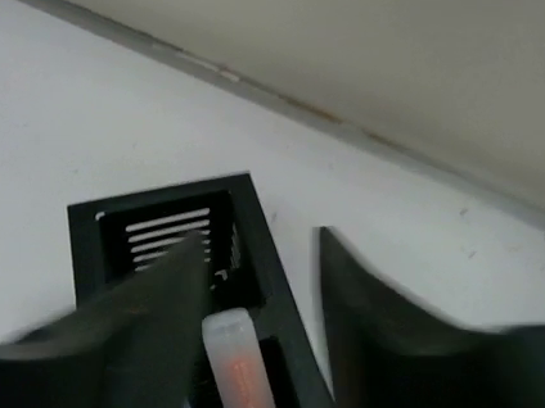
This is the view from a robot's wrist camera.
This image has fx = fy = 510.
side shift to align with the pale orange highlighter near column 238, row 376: 0.013 metres to the left.
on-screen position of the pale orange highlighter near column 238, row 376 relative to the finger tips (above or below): Below.
